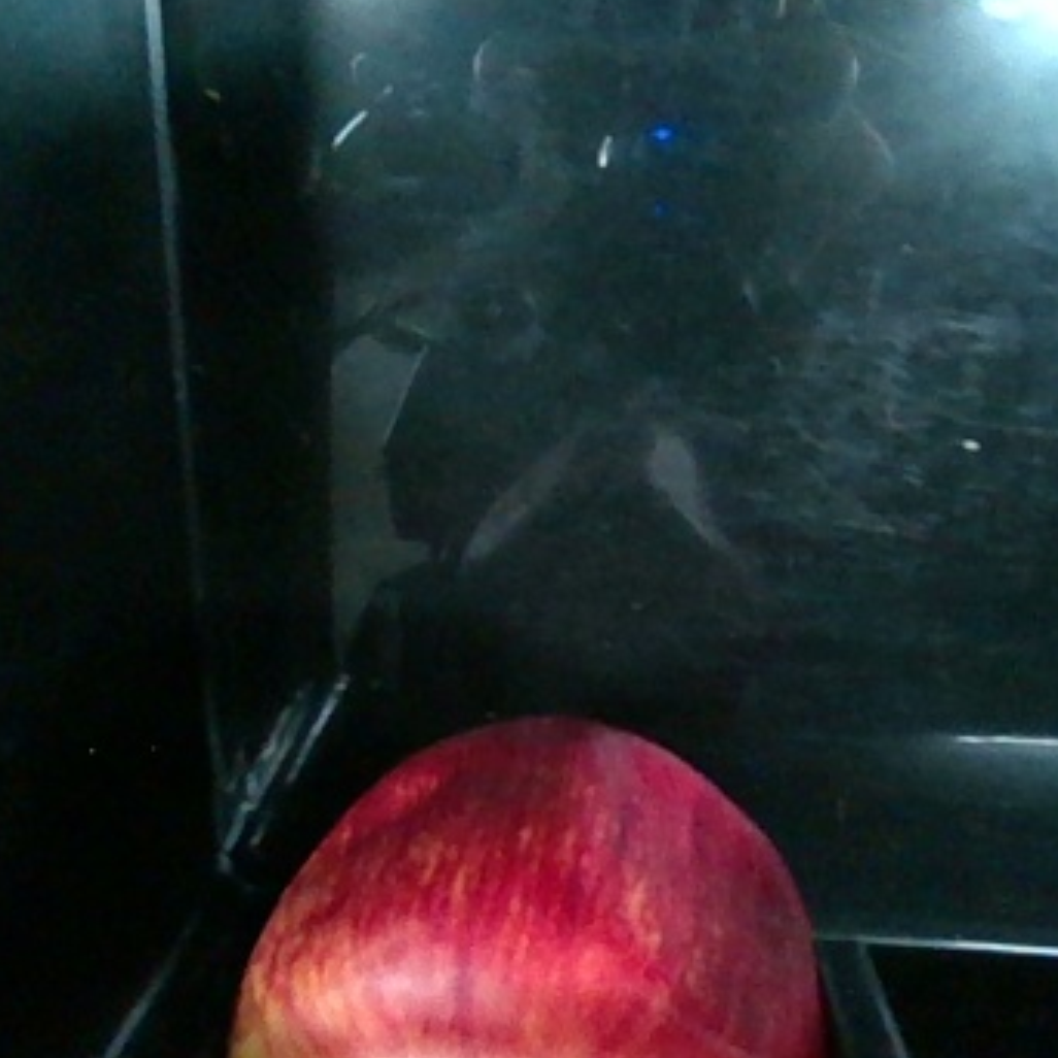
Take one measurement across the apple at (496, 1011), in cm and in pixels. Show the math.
Actual size ≈ 6.2 cm
Opposite edges: (239, 1011), (821, 1011)
Size in the image = 821 - 239 = 582 px
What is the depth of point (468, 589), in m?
0.196
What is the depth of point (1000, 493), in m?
0.184
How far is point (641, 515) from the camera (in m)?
0.190
